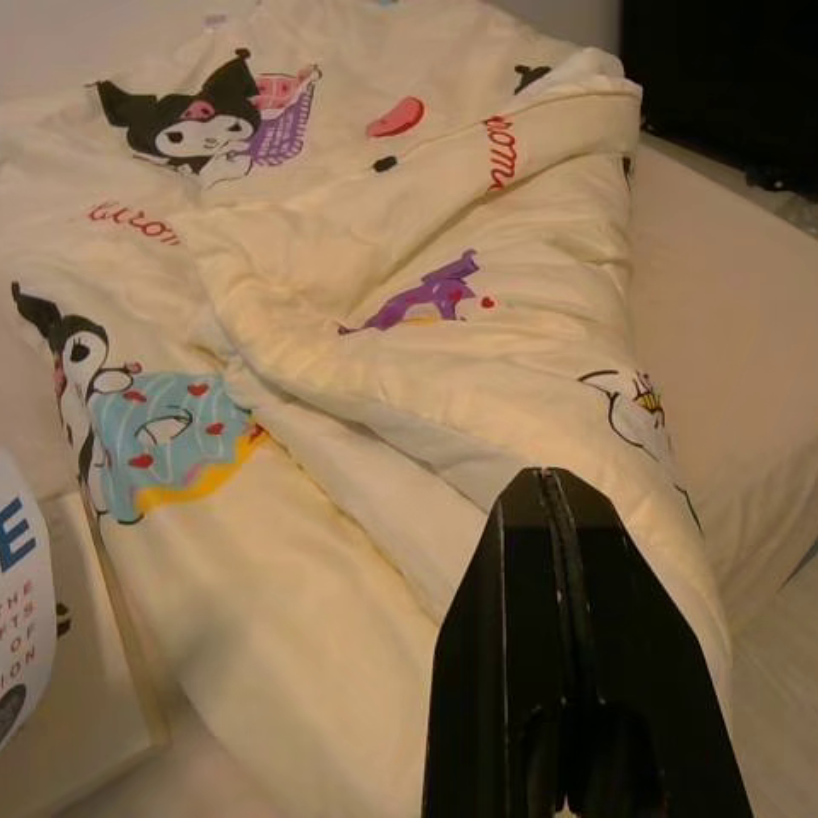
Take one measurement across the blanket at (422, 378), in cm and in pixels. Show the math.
Physical size ≈ 37.4 cm
Edge pixels: (86, 497), (624, 307)
Size in pixels = √((624 − 86)² + (497 − 307)²) = 571 px
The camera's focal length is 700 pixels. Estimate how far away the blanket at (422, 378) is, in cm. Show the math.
Distance = focal length × physical size / size in pixels = 700 × 37.4 / 571 = 45.8 cm
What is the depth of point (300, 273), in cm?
50.2
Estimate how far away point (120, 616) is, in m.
0.408
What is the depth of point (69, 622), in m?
0.406
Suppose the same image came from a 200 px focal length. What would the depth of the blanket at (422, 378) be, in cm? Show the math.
Distance = focal length × physical size / size in pixels = 200 × 37.4 / 571 = 13.1 cm
